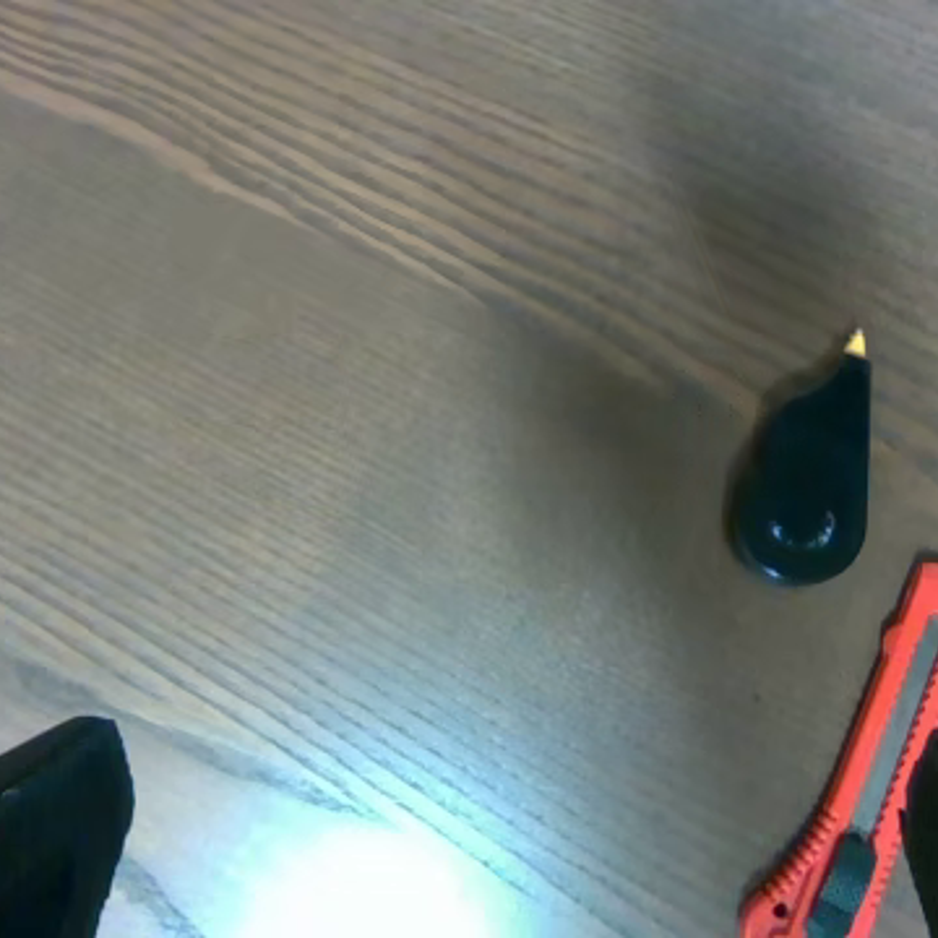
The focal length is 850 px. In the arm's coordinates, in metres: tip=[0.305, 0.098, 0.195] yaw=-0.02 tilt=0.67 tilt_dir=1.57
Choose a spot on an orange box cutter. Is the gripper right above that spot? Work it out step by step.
Orange box cutter: pixel (827, 887)
Spot straight below the gripper: (514, 693)
Gap right in the picture ~ 0.102 m
Gap up in the picture ~ -0.060 m
Picture right, in the arm's axes = (cos(yaw), sin(yaw)) = (cos(-0.02), sin(-0.02)) = (1.000, -0.020)
Picture up, in the arm's axes = (-sin(yaw), cos(yaw)) = (0.020, 1.000)
Move = gap right * picture right + gap up * picture up = 0.102 * (1.000, -0.020) + (-0.060) * (0.020, 1.000) = (0.101, -0.062) m
Target = tip + move = (0.305, 0.098) + (0.101, -0.062) = (0.406, 0.036) m
Length of the move = sqrt(0.101**2 + (-0.062)**2) = 0.119 m
Lined up (within 0.02 m)? 0.119 >= 0.02, so no
